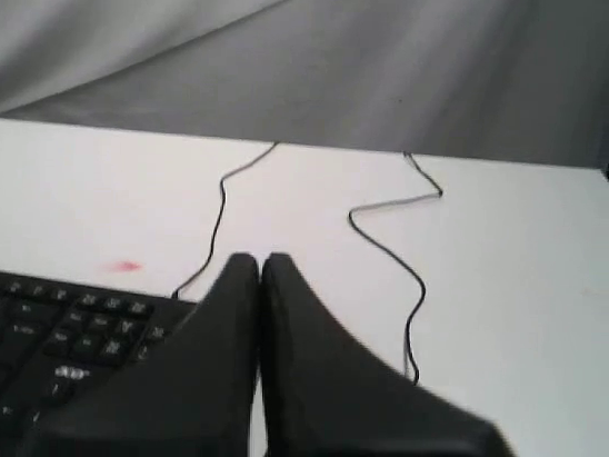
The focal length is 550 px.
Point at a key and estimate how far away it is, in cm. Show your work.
Position in the image: (22, 335)
Opposite edges: (6, 365), (27, 323)
Size in the image = √((27 - 6)² + (365 - 323)²) = 47 px
True size ≈ 3.1 cm
Depth = focal length × true size / size in the image = 550 × 3.1 / 47 = 36.3 cm
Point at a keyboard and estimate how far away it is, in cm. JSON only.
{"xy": [0, 348], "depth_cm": 34.9}
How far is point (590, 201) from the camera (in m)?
0.584
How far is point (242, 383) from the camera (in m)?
0.068
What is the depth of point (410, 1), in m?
1.121
